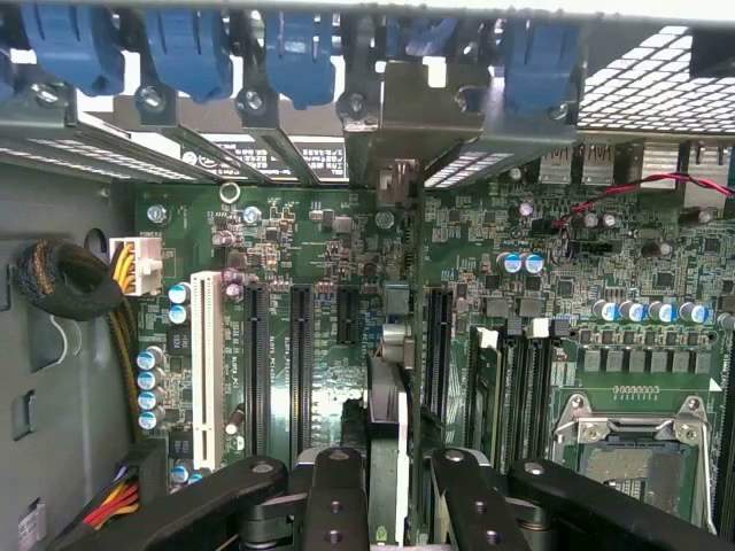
Query: Quick check: how far is the gpu at pixel (388, 402) from the green motherboard at pixel (320, 240)? Spell it out.
Result: Nine centimetres
Query: What's the depth of the gpu at pixel (388, 402) in this frame? Spell it out.
Result: Thirteen centimetres
Query: How long would a straight line from the processor socket at pixel (625, 441) to the spot at pixel (98, 105) be? Spell it out.
Result: Twenty-four centimetres
Query: I'd like to know the distance between the spot at pixel (327, 86) and the spot at pixel (636, 395). Spell it out.
Result: Twenty-one centimetres
Query: What distance is the green motherboard at pixel (320, 240) from the camera at? Spell it out.
Result: Twenty centimetres
Query: how far away is the spot at pixel (636, 395) from the camera in this shot
Spell it out.
Result: Twenty-one centimetres
Query: Checking: how far is the processor socket at pixel (625, 441) from my camera right now? Spell it out.
Result: Twenty-one centimetres
